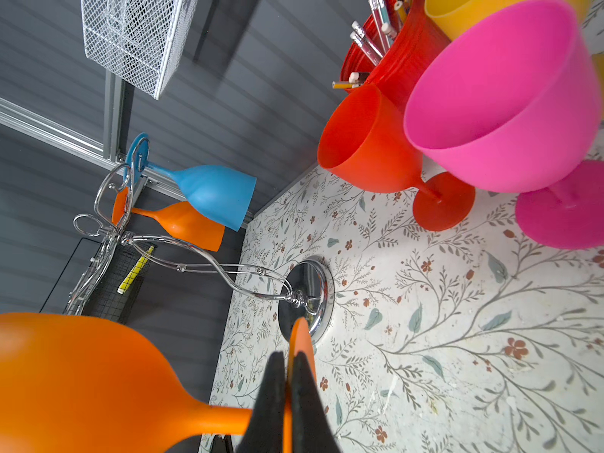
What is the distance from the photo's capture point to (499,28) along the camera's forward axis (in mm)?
153

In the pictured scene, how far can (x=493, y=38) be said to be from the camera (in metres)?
0.158

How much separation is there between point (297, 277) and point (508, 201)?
0.335 metres

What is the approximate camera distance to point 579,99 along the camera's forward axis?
12.4 centimetres

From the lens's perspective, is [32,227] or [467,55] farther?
[32,227]

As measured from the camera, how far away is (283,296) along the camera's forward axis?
0.457 metres

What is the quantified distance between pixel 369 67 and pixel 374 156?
18.2cm

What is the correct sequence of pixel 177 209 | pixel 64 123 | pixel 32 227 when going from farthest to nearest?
1. pixel 64 123
2. pixel 32 227
3. pixel 177 209

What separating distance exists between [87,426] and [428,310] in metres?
0.299

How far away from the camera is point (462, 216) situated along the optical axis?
296 mm

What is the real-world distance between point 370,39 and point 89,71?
58.8 centimetres

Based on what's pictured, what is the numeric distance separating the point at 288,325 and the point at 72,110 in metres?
0.734

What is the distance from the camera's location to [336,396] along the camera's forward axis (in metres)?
0.353

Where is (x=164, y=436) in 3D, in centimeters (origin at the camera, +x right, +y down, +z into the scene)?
(-5.6, 8.0, 10.2)

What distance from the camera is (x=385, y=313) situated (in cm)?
33.5

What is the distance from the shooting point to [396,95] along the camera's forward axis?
0.283m

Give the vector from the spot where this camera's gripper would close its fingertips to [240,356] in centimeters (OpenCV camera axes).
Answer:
(-14.4, 24.6, 51.9)

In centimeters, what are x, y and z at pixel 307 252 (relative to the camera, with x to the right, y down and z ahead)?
(1.0, 5.1, 53.4)

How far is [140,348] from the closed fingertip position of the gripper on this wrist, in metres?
0.070

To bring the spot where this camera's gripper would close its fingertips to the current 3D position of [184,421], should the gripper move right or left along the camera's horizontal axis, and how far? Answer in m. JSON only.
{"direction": "left", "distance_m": 0.043}

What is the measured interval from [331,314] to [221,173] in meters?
0.265

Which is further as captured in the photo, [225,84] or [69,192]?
[69,192]

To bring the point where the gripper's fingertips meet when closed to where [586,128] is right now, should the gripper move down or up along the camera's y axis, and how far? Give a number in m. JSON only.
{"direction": "up", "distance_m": 0.095}

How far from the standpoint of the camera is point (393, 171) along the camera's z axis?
0.787ft

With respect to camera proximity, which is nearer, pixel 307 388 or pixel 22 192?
pixel 307 388

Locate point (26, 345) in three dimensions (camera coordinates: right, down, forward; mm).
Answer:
(-116, 47, 102)

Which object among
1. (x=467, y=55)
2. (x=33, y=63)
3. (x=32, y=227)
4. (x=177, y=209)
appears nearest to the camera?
(x=467, y=55)
